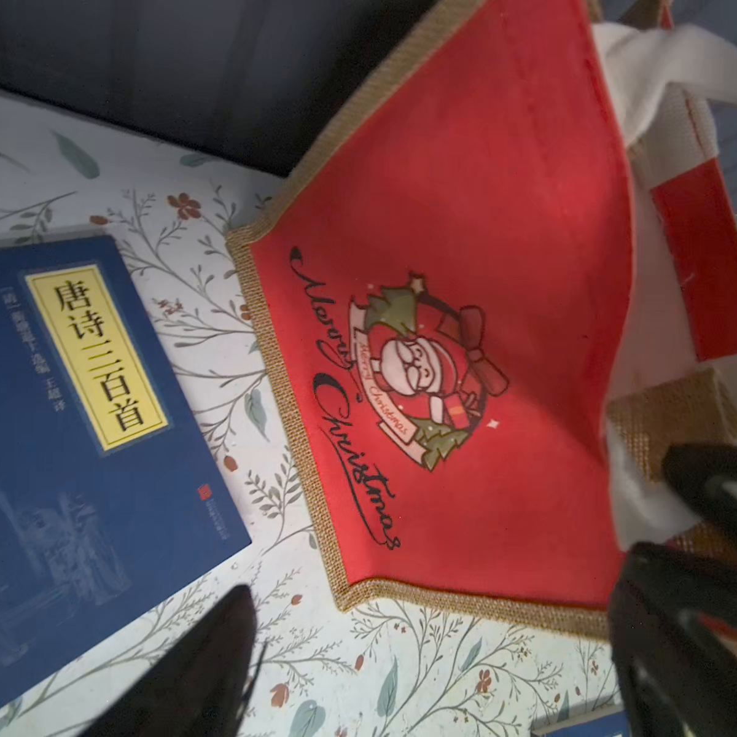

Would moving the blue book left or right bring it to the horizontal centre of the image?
right
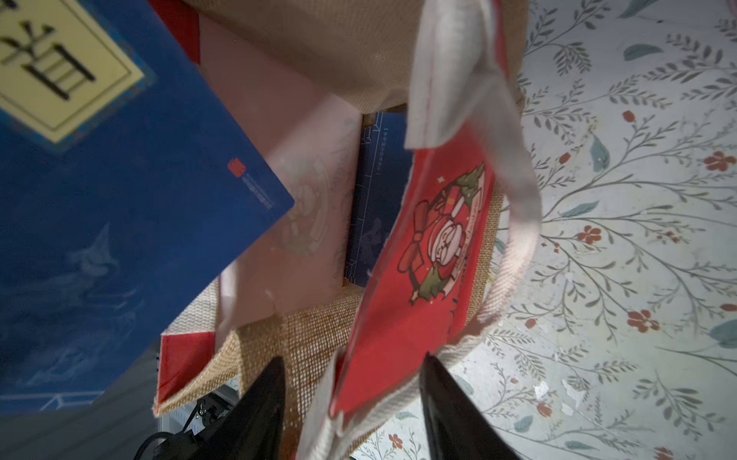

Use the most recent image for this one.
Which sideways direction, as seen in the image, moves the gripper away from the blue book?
right
